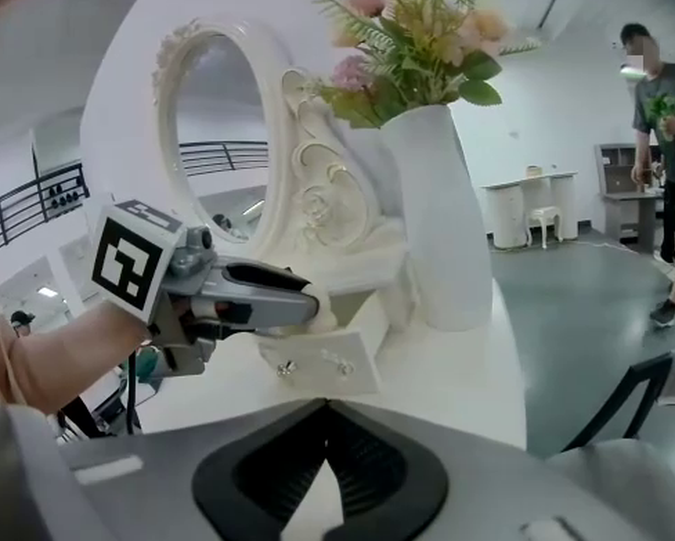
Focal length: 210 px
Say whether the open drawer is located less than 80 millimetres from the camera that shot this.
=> nope
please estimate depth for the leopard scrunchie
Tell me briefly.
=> I can't tell, because I don't see any leopard scrunchie.
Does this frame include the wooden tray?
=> nope
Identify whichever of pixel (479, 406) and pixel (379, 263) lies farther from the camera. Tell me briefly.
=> Pixel (379, 263), by depth.
